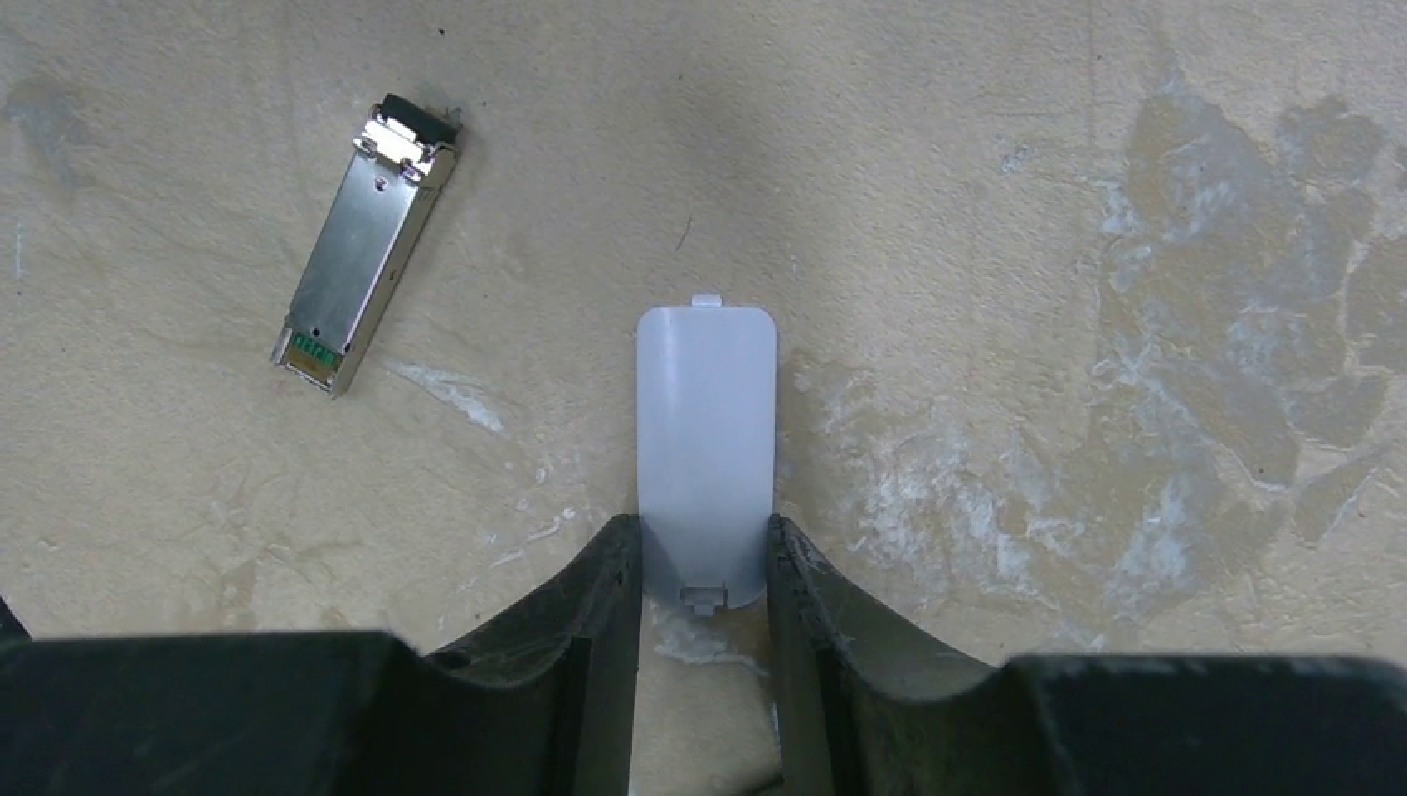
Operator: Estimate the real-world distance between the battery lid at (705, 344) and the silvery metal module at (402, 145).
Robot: 6.5 cm
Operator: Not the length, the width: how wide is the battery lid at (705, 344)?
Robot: 2.6 cm
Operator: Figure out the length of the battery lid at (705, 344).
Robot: 6.4 cm
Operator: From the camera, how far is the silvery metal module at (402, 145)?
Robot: 12.7 cm
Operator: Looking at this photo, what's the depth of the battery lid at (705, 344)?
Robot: 13.8 cm
